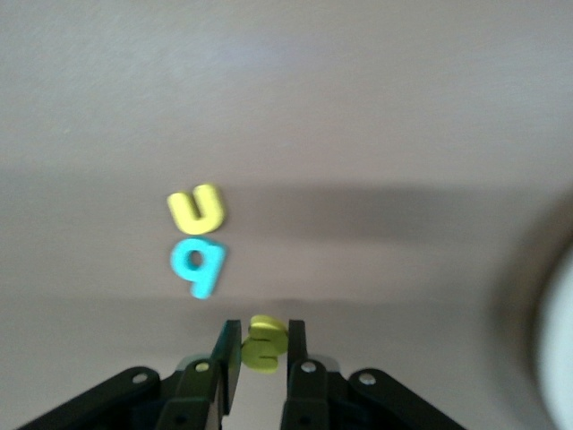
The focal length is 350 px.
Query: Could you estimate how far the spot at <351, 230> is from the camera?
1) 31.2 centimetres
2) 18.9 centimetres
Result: 2
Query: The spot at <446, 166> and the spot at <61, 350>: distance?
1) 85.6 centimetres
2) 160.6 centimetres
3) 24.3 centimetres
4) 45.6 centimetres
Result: 3
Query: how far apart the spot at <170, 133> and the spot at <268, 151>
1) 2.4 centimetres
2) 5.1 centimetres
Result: 2
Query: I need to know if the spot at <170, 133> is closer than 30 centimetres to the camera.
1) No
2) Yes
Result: 2
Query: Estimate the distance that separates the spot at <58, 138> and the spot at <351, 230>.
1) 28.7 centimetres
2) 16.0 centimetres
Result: 2
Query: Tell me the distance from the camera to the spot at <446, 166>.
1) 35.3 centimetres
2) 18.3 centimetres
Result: 2
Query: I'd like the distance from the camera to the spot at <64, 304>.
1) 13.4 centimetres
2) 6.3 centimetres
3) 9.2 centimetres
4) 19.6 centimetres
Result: 4
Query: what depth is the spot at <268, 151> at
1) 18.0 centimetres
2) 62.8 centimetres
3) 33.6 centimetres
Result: 1
